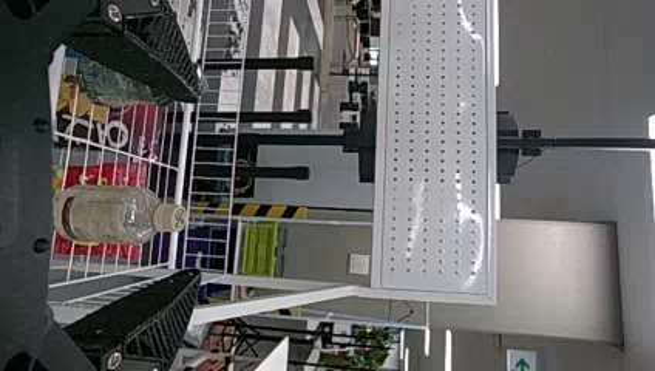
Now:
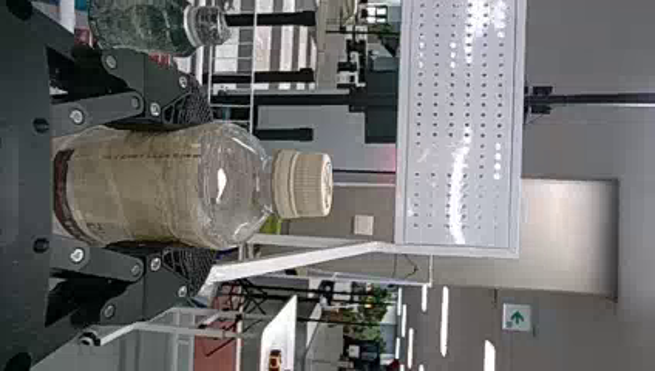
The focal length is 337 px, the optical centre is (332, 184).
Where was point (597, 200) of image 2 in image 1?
[596, 243]
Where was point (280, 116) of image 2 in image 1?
[277, 155]
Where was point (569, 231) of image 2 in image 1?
[569, 273]
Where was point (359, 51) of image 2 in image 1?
[361, 92]
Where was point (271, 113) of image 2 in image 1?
[268, 152]
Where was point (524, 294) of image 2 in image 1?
[528, 340]
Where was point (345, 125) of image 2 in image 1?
[340, 165]
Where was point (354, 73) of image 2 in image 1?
[356, 112]
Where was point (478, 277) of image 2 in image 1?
[477, 321]
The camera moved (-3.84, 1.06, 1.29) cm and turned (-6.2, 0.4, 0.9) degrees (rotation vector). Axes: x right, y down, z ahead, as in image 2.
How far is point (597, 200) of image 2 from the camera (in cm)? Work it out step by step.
Match in image 1: (596, 243)
Lens distortion: small
With the camera's turn undone = (596, 243) rotated by (6.2, -0.4, -0.9) degrees = (590, 202)
Shift in x = 590 - 597 = -7 px, too small to triangulate
Depth by eye ~ 200.9 cm
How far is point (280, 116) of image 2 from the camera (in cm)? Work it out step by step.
Match in image 1: (277, 155)
Lens distortion: small
With the camera's turn undone = (277, 155) rotated by (6.2, -0.4, -0.9) degrees = (273, 119)
Shift in x = 273 - 280 = -7 px, too small to triangulate
Depth by eye ~ 233.6 cm
